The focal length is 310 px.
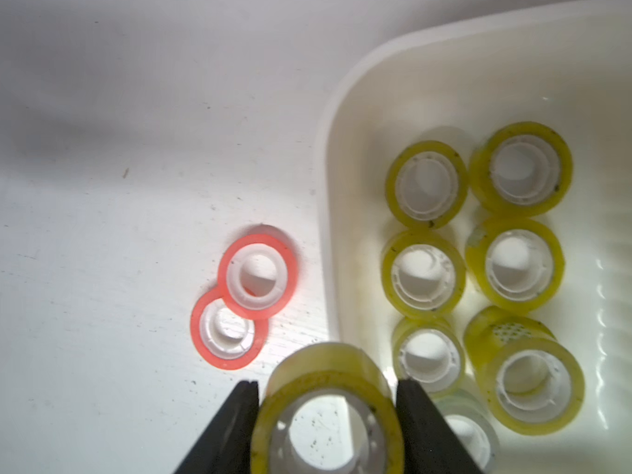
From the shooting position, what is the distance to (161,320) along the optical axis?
23.2 centimetres

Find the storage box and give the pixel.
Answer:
(331, 212)

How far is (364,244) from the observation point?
0.204 metres

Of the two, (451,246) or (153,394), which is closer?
(451,246)

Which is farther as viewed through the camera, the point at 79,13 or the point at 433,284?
the point at 79,13

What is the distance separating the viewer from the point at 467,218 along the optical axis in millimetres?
184

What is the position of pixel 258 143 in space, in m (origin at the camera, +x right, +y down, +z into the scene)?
(-0.038, -0.059, 0.207)

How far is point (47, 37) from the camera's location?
8.73 inches

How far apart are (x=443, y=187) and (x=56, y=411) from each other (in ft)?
1.061

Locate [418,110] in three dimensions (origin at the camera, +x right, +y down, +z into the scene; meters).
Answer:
(0.064, -0.073, 0.189)

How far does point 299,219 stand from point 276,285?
43 mm

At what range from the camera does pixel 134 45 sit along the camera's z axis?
21.3 centimetres

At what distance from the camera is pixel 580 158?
0.578 feet

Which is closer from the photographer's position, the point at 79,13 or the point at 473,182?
the point at 473,182

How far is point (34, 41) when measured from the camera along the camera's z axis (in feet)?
0.733

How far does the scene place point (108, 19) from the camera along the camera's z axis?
21.3 centimetres

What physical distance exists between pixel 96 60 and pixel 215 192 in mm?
123
